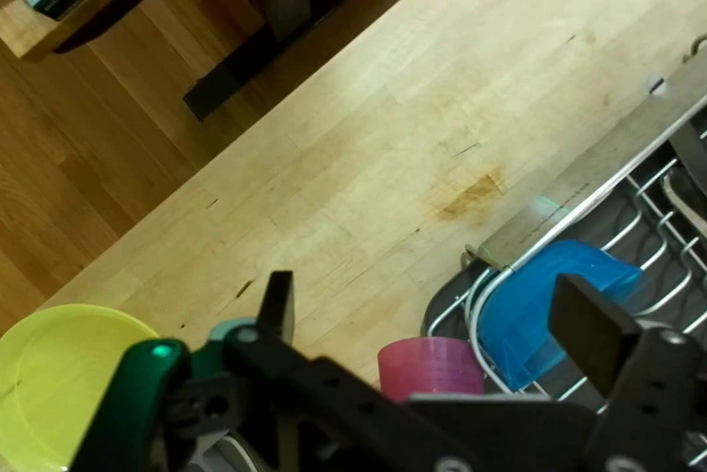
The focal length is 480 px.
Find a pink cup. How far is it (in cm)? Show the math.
Location: (427, 364)
Edge pixels: (379, 372), (477, 363)
Apparent span = √((477 − 379)² + (372 − 363)²) = 98 px
True span ≈ 6.8 cm
Depth = focal length × true span / apparent span = 480 × 6.8 / 98 = 33.3 cm
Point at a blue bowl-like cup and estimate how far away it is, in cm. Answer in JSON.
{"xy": [520, 345], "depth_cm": 30.5}
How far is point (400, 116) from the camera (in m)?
0.416
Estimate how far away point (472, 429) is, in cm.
8.8
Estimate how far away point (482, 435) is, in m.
0.086
